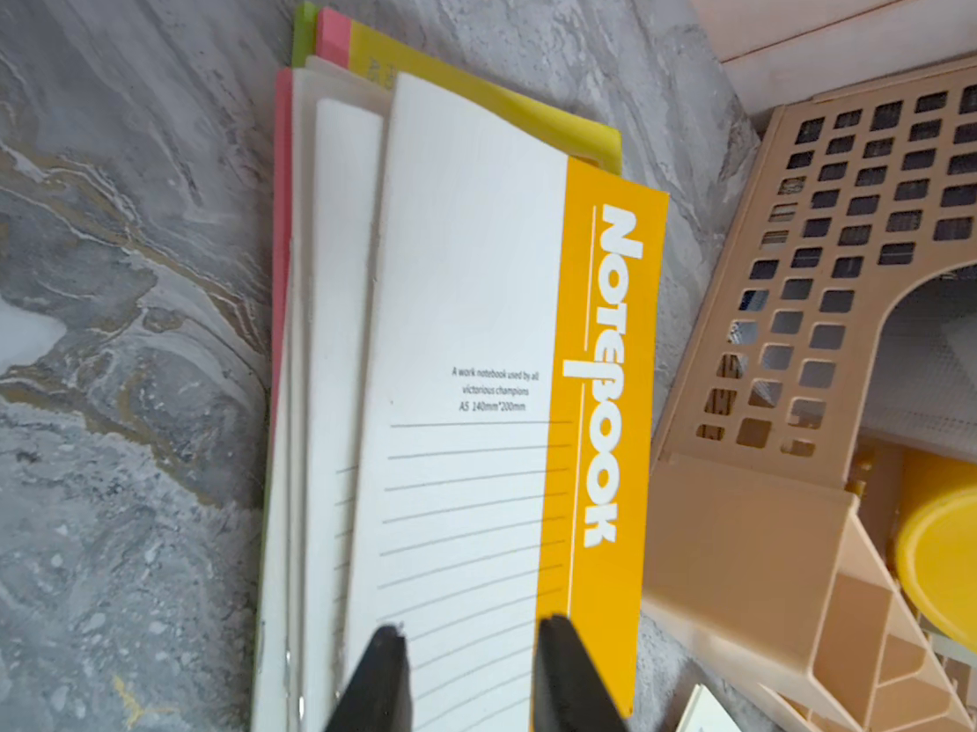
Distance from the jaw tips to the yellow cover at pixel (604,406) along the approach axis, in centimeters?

11.7 centimeters.

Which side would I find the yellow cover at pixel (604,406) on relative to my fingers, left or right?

Right.

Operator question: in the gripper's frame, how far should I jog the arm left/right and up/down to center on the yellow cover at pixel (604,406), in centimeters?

Right: 4.8 centimeters; down: 4.1 centimeters.

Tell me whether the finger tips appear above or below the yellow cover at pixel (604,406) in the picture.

Below.

